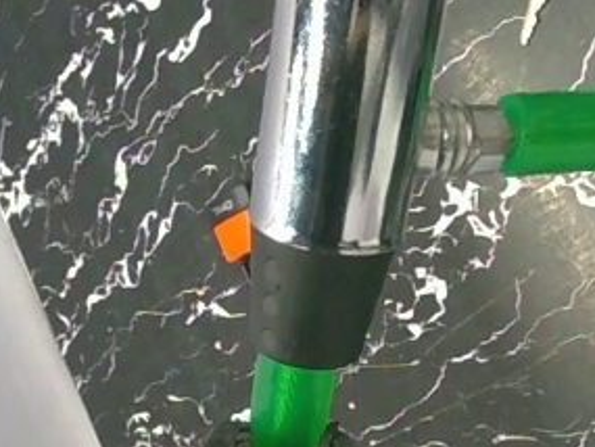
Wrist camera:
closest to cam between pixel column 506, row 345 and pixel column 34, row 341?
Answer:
Pixel column 506, row 345.
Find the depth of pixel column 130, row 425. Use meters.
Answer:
0.729 m.
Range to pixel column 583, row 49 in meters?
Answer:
0.442 m.
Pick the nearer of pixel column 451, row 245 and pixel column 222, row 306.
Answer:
Pixel column 451, row 245.
